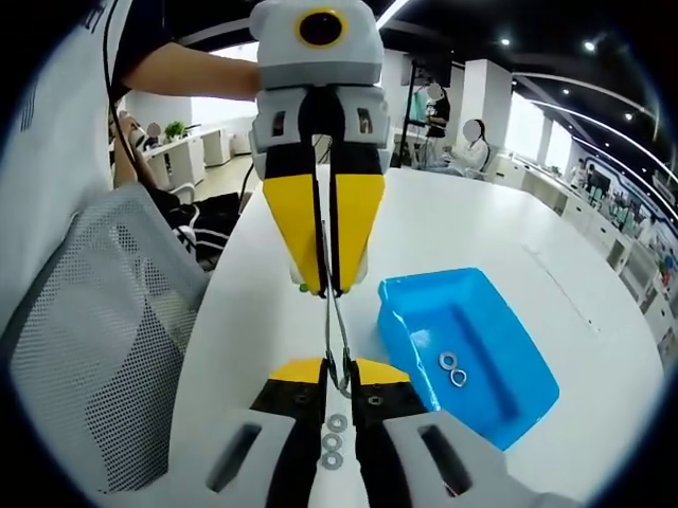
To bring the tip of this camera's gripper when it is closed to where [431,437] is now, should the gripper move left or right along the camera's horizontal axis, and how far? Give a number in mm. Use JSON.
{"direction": "right", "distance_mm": 23}

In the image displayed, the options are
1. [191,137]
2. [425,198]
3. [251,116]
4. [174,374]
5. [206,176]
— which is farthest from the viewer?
[251,116]

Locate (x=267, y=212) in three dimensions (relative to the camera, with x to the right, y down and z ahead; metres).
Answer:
(-0.134, -0.086, 0.391)

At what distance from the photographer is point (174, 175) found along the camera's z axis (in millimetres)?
2429

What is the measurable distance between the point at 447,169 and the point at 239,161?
347.3 cm

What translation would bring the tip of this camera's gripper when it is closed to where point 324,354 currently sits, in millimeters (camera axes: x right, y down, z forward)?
(-18, 23, 61)

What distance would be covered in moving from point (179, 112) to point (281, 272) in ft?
16.224

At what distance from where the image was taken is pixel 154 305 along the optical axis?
17.6 centimetres

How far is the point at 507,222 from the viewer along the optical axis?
1.464ft

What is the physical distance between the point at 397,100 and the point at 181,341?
429.6 centimetres

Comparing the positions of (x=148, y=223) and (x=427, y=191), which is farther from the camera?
(x=427, y=191)

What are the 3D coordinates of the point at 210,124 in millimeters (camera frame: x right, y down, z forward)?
(-2569, -2659, 3273)

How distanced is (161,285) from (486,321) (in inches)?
13.96

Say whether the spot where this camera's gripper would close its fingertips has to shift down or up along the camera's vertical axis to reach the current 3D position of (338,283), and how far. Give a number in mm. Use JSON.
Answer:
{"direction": "up", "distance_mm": 53}

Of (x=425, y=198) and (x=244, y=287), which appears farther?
(x=425, y=198)

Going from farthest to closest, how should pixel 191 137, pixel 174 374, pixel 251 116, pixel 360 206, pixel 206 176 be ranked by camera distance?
pixel 251 116
pixel 206 176
pixel 191 137
pixel 174 374
pixel 360 206

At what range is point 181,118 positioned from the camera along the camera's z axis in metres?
2.915

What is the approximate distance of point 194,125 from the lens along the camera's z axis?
2916mm

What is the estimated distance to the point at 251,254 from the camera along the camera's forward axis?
0.292 meters

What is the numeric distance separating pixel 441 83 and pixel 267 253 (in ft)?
6.036

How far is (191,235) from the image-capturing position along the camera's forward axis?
0.614 m

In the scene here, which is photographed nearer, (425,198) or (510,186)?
(425,198)

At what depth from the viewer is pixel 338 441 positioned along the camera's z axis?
0.407 feet

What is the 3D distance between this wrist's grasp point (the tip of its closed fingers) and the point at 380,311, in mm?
76

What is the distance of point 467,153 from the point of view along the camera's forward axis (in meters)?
1.770

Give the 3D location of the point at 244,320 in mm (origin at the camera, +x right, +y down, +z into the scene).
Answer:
(-98, 62, 207)

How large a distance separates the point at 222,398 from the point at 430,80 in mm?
2048
